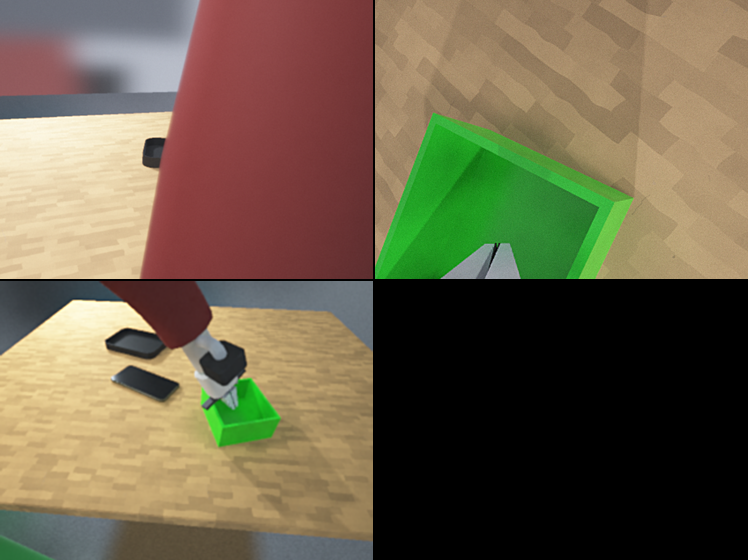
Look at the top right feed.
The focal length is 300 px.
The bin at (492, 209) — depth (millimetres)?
192 millimetres
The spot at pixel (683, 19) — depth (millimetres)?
171 millimetres
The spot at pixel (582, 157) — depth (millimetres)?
179 millimetres
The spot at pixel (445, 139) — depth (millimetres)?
165 millimetres
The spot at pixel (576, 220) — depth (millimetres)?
171 millimetres
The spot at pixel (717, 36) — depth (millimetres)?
164 millimetres
